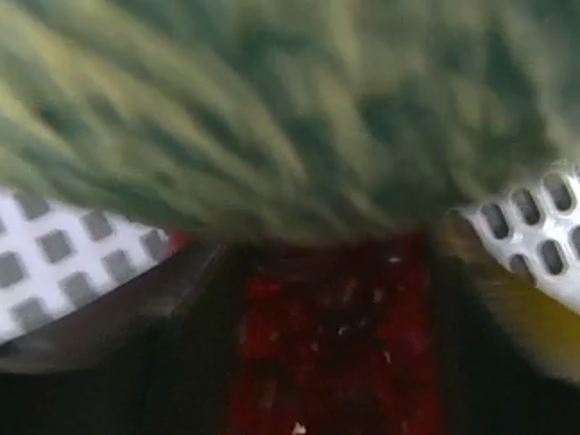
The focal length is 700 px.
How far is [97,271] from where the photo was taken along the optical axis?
0.164m

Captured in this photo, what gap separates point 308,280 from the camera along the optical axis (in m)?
0.136

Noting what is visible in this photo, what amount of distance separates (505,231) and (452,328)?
4.24 inches

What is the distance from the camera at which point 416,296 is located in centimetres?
13.3

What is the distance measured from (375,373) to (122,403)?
76mm

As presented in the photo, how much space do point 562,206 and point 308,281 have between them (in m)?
0.091

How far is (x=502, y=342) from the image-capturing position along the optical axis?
0.077 metres

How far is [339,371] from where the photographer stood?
0.426 ft

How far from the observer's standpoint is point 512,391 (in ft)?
0.200

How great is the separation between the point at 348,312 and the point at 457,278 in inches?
1.41

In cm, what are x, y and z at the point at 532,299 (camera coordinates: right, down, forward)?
(3.3, 1.1, 9.3)

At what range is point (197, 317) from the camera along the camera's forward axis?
9.1cm

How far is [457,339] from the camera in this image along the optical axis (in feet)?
0.293

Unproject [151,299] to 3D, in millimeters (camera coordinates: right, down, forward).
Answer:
(-18, 11, 95)

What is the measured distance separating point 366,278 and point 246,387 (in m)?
0.029

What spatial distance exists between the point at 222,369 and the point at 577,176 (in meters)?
0.125

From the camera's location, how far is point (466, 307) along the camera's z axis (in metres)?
0.092

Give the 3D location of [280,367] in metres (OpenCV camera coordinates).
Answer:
(-0.001, 0.027, 0.131)
